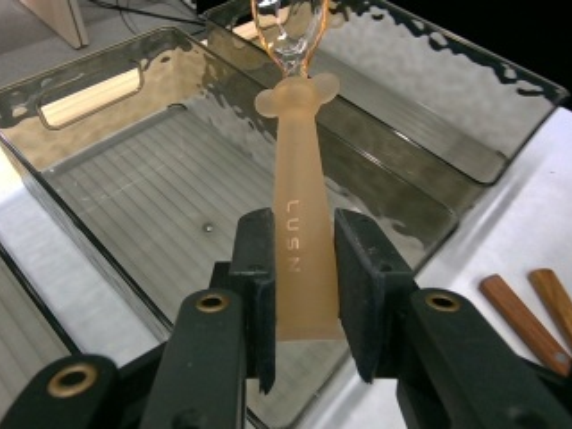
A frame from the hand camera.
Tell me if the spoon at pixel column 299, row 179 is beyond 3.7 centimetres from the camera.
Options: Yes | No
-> Yes
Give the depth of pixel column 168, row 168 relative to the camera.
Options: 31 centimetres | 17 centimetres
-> 31 centimetres
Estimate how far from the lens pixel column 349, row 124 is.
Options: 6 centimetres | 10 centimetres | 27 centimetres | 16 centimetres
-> 27 centimetres
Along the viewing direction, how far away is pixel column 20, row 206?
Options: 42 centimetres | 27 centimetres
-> 27 centimetres
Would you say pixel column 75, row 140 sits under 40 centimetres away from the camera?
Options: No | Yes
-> Yes
